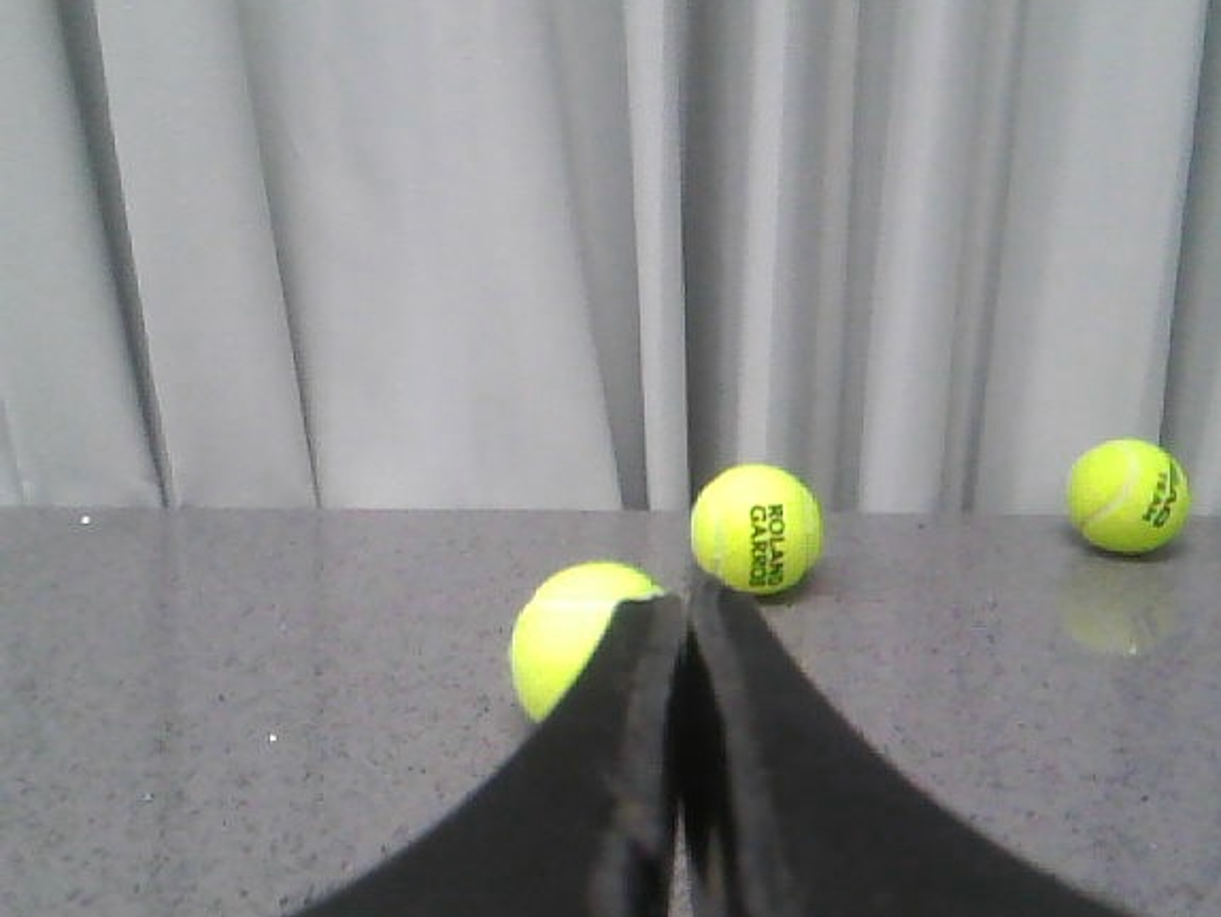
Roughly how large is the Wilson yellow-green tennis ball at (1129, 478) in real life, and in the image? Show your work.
Physical size: about 6.4 cm
Endpoints: (1129, 439), (1129, 552)
Size in pixels = 552 - 439 = 113 px
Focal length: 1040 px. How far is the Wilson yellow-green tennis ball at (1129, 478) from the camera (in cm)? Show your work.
Distance from the camera = focal length * physical size / size in pixels = 1040 * 6.4 / 113 = 58.9 cm
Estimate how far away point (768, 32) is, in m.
0.60
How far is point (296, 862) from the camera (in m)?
0.34
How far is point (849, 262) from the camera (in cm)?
66.0
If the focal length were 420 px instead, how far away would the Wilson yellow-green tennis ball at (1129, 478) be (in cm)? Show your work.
Distance from the camera = focal length * physical size / size in pixels = 420 * 6.4 / 113 = 23.8 cm
